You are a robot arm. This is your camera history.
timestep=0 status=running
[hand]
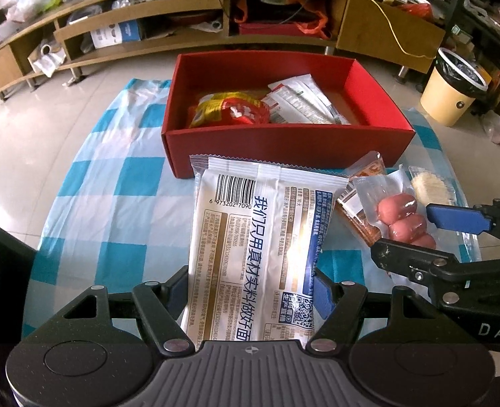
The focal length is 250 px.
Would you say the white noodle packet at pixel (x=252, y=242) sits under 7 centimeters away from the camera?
no
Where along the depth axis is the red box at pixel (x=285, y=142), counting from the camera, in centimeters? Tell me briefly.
Somewhere near 23 centimeters.
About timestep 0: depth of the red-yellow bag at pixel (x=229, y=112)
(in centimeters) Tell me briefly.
The camera is 24 centimeters from the red-yellow bag at pixel (x=229, y=112).
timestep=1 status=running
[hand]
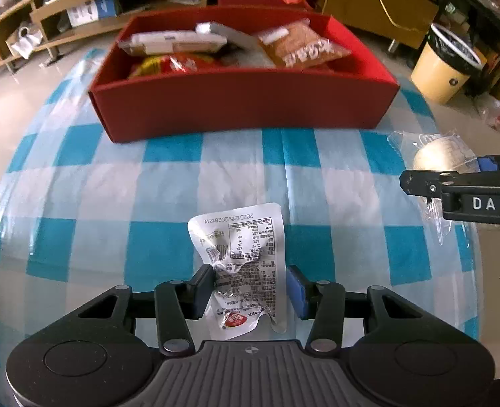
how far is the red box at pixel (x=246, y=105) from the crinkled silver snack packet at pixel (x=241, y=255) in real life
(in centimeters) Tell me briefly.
Approximately 12 centimeters.
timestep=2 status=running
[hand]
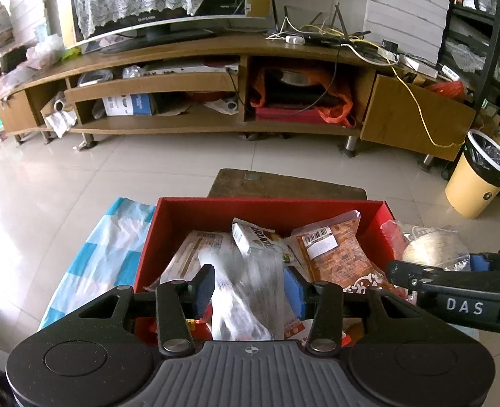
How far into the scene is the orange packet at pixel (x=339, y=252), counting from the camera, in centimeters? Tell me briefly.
24 centimeters, roughly.
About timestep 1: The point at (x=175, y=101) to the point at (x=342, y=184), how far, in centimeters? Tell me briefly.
~16 centimeters
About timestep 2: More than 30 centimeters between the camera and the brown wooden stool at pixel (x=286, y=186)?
yes
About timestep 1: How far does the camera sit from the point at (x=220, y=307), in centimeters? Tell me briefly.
Maybe 14 centimeters.
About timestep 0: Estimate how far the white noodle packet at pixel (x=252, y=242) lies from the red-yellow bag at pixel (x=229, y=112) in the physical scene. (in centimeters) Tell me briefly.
Around 16 centimeters, point to point.
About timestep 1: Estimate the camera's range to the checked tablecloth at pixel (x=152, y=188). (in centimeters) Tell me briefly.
It's about 19 centimeters away.
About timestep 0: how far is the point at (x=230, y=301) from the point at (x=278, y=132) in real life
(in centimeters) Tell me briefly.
Looks like 16 centimeters.
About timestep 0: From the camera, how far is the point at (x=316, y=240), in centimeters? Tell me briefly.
I'd say 13 centimeters.
